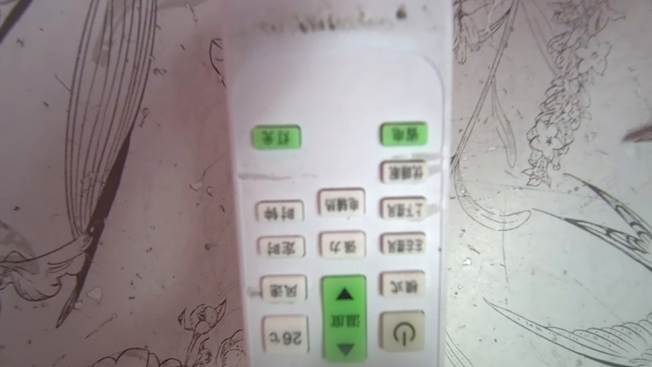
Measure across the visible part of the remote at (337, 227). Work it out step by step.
Physical span: about 5.2 cm
Opposite edges: (236, 227), (445, 227)
Span in pixels = 445 - 236 = 209 px
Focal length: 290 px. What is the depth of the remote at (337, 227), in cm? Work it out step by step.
Distance = focal length * physical span / span in pixels = 290 * 5.2 / 209 = 7.2 cm
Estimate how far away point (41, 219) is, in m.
0.15
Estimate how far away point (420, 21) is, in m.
0.07
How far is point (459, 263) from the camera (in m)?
0.16
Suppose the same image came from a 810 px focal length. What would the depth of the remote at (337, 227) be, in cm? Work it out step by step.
Distance = focal length * physical span / span in pixels = 810 * 5.2 / 209 = 20.2 cm
